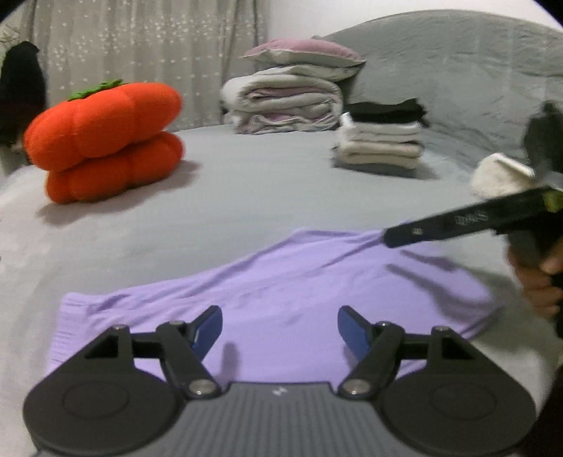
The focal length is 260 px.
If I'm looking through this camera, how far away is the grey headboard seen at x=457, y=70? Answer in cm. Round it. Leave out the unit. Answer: 63
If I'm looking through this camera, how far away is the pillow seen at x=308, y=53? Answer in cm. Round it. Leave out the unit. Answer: 94
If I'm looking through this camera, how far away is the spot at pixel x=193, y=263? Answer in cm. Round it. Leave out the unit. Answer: 27
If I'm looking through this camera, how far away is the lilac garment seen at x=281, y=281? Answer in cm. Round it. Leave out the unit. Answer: 24
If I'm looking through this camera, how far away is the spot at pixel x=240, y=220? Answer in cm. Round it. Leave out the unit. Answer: 35
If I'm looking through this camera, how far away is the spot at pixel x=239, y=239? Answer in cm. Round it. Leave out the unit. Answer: 31
